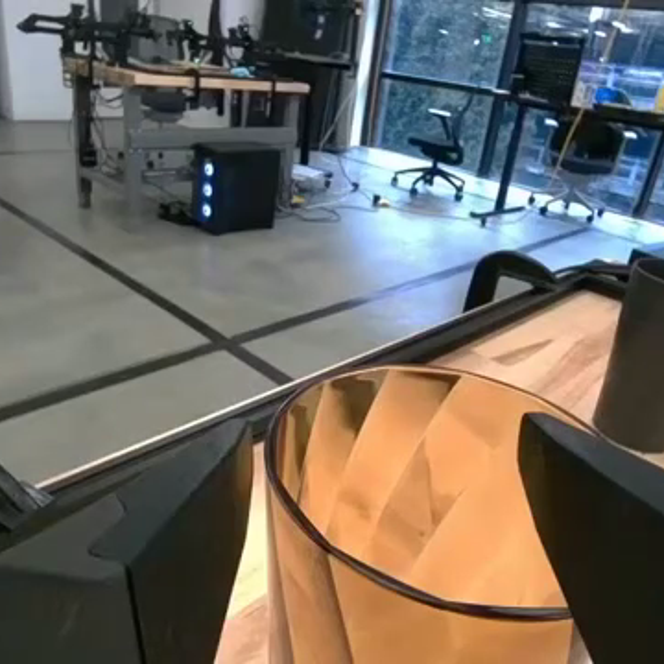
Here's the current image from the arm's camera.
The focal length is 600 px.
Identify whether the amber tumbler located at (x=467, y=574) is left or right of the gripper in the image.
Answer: The answer is right.
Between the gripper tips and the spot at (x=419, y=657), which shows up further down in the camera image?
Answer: The spot at (x=419, y=657) is further down in the camera image.
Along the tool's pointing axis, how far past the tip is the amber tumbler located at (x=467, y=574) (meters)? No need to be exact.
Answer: Looks like 0.04 m.
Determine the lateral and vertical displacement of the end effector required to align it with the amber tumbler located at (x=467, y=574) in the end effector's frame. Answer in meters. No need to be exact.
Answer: Move 0.03 m right and 0.06 m down.
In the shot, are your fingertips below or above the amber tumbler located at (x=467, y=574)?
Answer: The fingertips appear above the amber tumbler located at (x=467, y=574) in the shot.
